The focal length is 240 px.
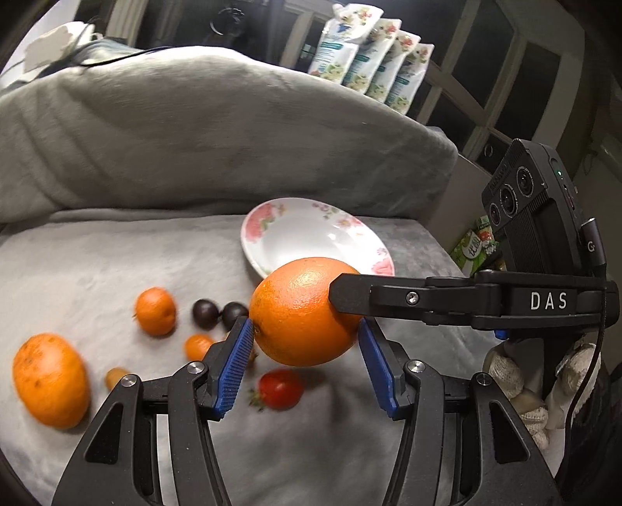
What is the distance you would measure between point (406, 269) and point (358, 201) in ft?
0.440

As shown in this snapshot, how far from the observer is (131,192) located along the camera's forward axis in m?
0.217

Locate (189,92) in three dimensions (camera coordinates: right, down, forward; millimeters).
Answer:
(-112, -159, 168)

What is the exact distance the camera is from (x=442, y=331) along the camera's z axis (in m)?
0.259

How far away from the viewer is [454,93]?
1.036m

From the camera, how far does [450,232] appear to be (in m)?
0.637

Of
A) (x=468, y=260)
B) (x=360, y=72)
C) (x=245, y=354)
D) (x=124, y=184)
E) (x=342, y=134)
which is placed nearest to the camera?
(x=245, y=354)

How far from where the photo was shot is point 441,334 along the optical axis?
25.5cm

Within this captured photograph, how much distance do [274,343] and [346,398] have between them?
0.341 ft

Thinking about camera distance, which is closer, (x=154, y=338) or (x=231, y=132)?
(x=154, y=338)

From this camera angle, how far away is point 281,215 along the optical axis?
297mm

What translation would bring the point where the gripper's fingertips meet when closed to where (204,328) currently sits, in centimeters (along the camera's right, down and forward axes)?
(-8.4, 2.3, 4.8)

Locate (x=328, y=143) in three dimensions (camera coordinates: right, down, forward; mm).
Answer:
(28, -146, 280)

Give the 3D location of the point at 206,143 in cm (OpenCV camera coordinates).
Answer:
(-10.4, -12.0, 21.3)

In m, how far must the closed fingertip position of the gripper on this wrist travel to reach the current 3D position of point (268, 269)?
0.106

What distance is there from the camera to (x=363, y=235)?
31.5 cm

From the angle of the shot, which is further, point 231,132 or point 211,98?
point 231,132

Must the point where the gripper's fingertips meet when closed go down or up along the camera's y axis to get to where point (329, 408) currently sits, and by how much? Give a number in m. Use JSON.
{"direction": "down", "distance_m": 0.084}

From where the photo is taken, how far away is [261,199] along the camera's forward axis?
0.989 feet

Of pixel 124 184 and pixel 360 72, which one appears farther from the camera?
pixel 360 72

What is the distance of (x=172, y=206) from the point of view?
0.862 ft

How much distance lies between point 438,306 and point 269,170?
0.247 metres

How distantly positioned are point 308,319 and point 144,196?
0.249 metres

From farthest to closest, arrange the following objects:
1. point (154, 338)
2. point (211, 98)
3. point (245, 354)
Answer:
1. point (211, 98)
2. point (154, 338)
3. point (245, 354)

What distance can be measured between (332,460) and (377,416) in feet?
0.182

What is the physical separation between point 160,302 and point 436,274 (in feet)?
1.258

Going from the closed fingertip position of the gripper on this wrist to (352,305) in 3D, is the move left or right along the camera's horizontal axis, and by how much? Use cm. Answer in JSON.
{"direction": "right", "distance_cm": 2.1}
